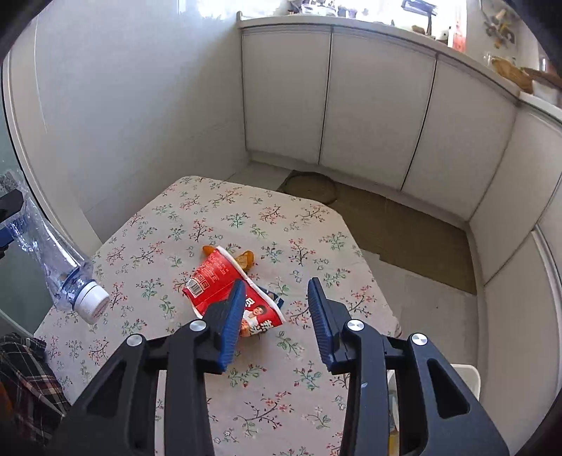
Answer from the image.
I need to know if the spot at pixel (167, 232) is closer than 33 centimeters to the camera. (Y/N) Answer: N.
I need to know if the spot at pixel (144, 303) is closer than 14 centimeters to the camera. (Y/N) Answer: N.
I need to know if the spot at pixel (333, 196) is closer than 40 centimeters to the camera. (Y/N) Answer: N.
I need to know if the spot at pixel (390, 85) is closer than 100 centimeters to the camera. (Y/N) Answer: Y.
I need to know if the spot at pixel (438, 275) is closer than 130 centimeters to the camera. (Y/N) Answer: Y.
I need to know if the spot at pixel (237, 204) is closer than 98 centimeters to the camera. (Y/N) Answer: Y.
